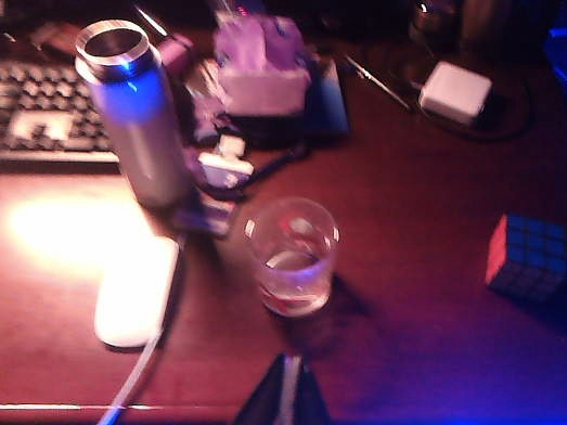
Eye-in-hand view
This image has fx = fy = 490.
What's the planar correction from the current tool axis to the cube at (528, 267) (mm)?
Right 184 mm and down 227 mm.
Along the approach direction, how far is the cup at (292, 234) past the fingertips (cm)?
33.4 cm.
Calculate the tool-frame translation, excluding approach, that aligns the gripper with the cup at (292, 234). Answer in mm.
Left 41 mm and down 221 mm.
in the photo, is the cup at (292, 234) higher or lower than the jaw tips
Higher.
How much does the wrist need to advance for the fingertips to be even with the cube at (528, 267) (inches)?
11.6 in.
